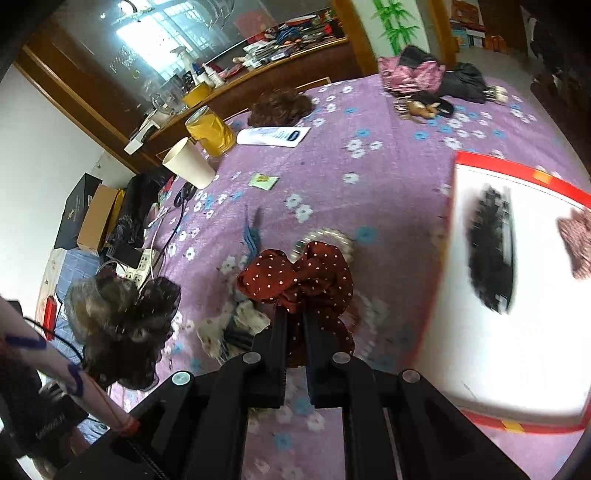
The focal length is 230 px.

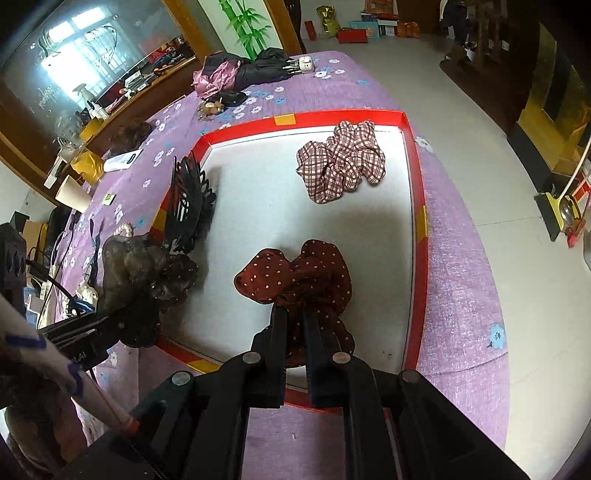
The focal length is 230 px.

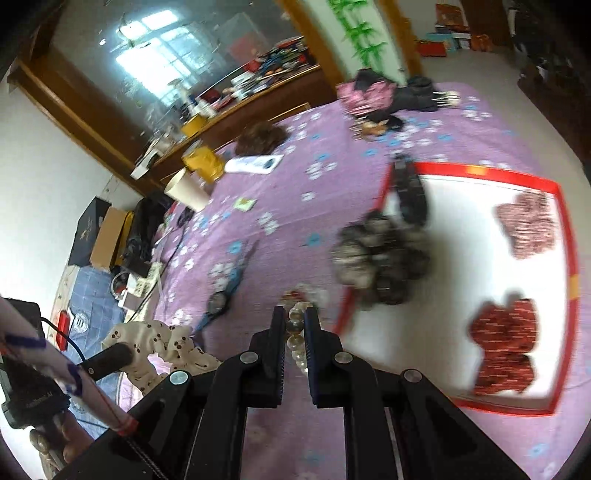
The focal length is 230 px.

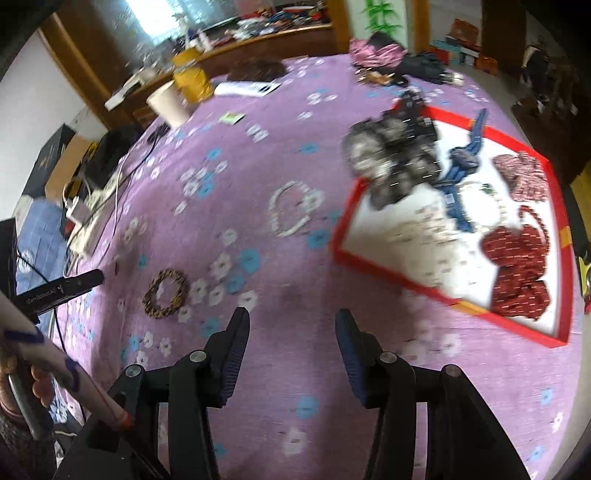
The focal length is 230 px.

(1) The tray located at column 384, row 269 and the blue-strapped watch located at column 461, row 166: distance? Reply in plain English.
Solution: Between the tray located at column 384, row 269 and the blue-strapped watch located at column 461, row 166, the distance is 6.5 in.
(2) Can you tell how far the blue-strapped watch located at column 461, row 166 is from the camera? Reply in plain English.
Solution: The blue-strapped watch located at column 461, row 166 is at a depth of 7.4 in.
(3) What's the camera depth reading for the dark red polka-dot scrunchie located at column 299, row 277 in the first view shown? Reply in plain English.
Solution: The z-distance from the camera to the dark red polka-dot scrunchie located at column 299, row 277 in the first view shown is 5.0 in.
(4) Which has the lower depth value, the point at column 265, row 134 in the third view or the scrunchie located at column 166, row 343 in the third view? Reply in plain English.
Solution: Weighing the point at column 265, row 134 in the third view against the scrunchie located at column 166, row 343 in the third view for camera distance, the nearer is the scrunchie located at column 166, row 343 in the third view.
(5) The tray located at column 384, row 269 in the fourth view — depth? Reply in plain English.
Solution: The scene depth at the tray located at column 384, row 269 in the fourth view is 6.5 in.
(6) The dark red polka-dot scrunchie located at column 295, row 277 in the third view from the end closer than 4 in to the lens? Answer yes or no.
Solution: no
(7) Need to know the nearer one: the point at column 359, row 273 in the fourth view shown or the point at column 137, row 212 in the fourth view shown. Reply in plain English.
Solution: Between the point at column 359, row 273 in the fourth view shown and the point at column 137, row 212 in the fourth view shown, the one closer to the camera is the point at column 359, row 273 in the fourth view shown.
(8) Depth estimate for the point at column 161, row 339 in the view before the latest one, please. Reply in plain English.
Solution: From the lens, the point at column 161, row 339 in the view before the latest one is about 5.4 in away.
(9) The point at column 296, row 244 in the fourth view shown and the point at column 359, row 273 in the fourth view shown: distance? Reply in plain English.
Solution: The estimated distance from the point at column 359, row 273 in the fourth view shown to the point at column 296, row 244 in the fourth view shown is 2.6 in.
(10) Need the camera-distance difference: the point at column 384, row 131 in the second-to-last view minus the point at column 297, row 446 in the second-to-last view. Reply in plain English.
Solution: From the viewpoint, the point at column 384, row 131 in the second-to-last view is farther than the point at column 297, row 446 in the second-to-last view by approximately 6.1 in.
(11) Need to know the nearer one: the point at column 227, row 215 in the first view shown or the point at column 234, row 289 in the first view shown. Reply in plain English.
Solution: Comparing the point at column 227, row 215 in the first view shown with the point at column 234, row 289 in the first view shown, the nearer to the camera is the point at column 234, row 289 in the first view shown.
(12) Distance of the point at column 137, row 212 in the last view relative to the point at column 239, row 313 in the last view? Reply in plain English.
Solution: Going straight from the point at column 239, row 313 in the last view to the point at column 137, row 212 in the last view covers 12.6 in.
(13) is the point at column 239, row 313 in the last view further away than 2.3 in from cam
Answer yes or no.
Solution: yes
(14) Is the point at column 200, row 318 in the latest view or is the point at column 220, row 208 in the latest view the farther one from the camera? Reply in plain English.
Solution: Of the two, the point at column 200, row 318 in the latest view and the point at column 220, row 208 in the latest view, the farther is the point at column 220, row 208 in the latest view.
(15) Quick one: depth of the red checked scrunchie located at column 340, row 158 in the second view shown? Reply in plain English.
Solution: The z-distance from the camera to the red checked scrunchie located at column 340, row 158 in the second view shown is 6.7 in.
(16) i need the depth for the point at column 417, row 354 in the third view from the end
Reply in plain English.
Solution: The point at column 417, row 354 in the third view from the end appears at a camera distance of 4.3 in.
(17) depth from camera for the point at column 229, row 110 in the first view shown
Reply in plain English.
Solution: Looking through the camera, the point at column 229, row 110 in the first view shown is about 25.3 in away.
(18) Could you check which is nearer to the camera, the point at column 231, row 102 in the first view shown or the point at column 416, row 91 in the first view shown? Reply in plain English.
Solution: Out of the point at column 231, row 102 in the first view shown and the point at column 416, row 91 in the first view shown, closest to the camera is the point at column 416, row 91 in the first view shown.
